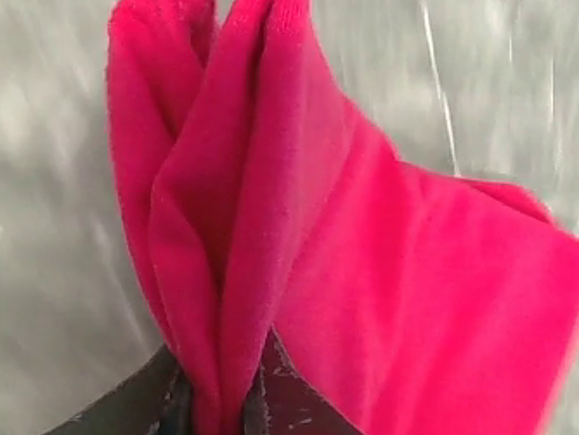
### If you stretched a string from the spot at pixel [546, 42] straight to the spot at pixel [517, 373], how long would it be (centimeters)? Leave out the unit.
12.8

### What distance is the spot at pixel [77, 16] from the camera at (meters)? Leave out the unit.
0.206

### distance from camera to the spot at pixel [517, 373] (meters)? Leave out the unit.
0.257

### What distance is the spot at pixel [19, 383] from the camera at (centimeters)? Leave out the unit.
20.1

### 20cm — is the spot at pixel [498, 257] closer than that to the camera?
no

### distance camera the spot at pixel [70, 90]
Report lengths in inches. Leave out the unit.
8.1

